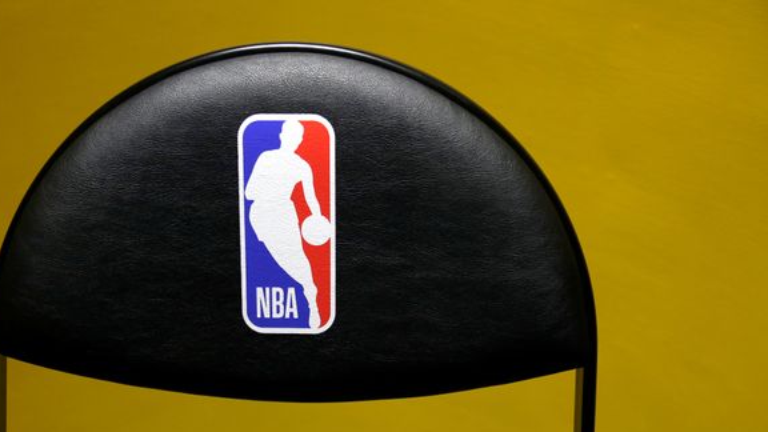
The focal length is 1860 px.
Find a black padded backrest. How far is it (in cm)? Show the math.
Position in the image: (398, 243)
Edges: (8, 238), (579, 254)
Span in the image = √((579 - 8)² + (254 - 238)²) = 571 px
Actual span ≈ 40.5 cm
Depth = focal length · actual span / span in the image = 1860 · 40.5 / 571 = 131.9 cm
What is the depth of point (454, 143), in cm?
129.0
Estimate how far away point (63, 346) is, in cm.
134.6
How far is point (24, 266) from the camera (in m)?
1.332
